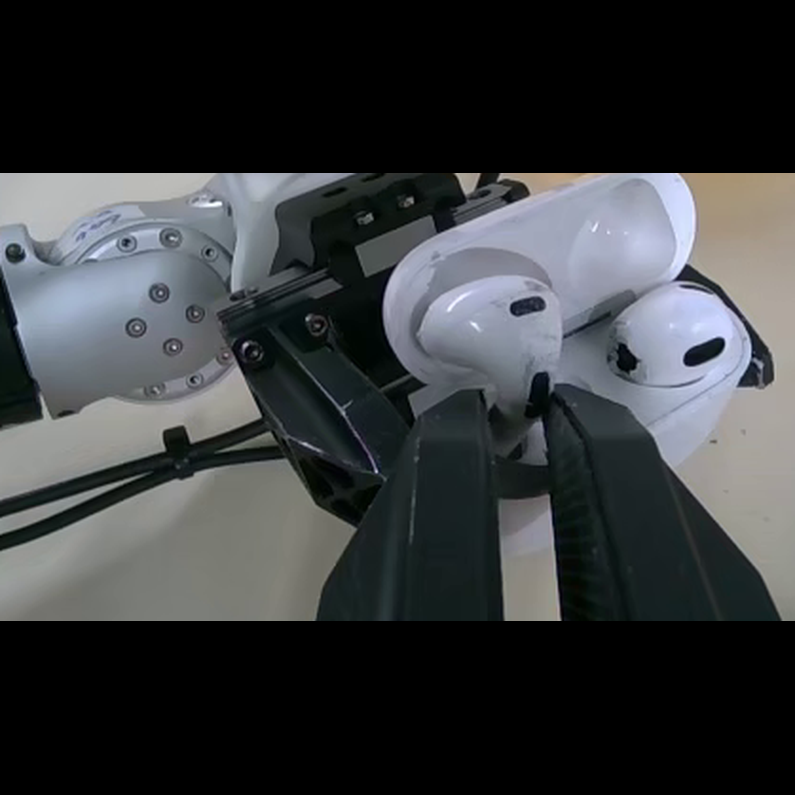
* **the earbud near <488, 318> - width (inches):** 0.8
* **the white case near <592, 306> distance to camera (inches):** 5.0
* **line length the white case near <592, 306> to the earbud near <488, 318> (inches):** 1.0
